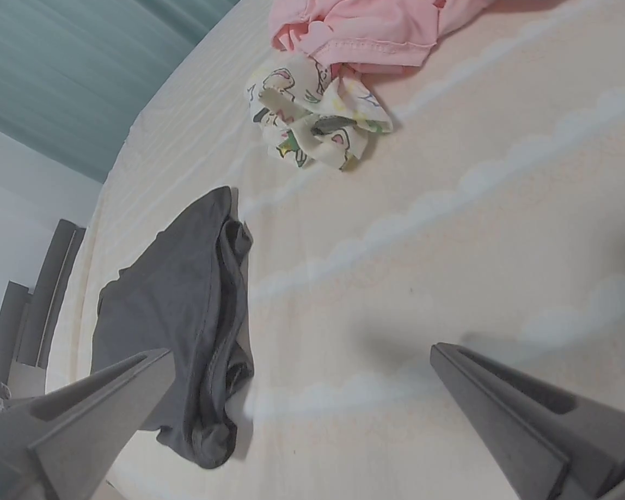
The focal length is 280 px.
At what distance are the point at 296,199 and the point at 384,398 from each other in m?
0.145

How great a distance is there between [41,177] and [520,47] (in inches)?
113.88

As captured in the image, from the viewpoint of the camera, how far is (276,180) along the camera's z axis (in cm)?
23.6

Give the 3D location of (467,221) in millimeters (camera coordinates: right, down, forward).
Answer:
(75, -12, 127)

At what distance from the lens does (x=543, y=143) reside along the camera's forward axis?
110mm

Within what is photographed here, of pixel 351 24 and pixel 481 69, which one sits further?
pixel 351 24

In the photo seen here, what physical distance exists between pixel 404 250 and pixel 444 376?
7.0 centimetres

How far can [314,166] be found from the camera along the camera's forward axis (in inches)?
8.29

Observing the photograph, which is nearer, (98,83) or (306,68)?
(306,68)

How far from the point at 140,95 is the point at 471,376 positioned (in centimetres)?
211.4

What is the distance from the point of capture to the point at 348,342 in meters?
0.148

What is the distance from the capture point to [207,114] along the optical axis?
43.4 centimetres

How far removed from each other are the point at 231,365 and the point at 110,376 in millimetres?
124

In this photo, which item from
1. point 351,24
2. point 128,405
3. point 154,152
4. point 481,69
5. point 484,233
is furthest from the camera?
point 154,152

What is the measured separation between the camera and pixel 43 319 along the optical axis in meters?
1.556

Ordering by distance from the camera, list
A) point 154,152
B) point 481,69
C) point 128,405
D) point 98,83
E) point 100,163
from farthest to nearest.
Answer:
1. point 100,163
2. point 98,83
3. point 154,152
4. point 481,69
5. point 128,405

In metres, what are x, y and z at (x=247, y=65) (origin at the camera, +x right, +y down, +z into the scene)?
(-0.105, -0.301, 0.397)

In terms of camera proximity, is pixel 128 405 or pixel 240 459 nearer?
pixel 128 405

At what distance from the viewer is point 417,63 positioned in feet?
0.554

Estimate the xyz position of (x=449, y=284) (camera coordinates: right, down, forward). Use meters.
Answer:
(0.063, 0.017, 0.125)

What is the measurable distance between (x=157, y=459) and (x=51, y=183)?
105.13 inches

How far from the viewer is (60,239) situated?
1.806 m

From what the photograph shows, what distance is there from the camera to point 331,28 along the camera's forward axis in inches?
6.81
